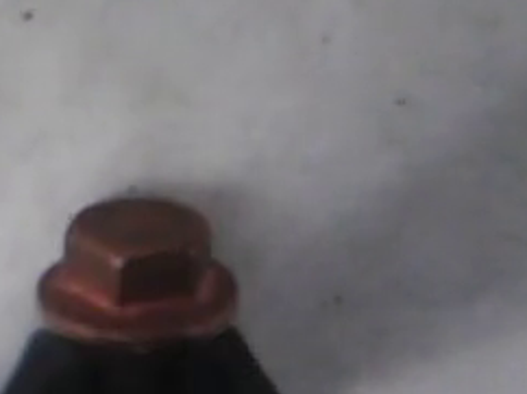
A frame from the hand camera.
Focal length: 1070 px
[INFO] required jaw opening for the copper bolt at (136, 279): 0.8 inches
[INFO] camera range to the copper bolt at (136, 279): 4.2 inches
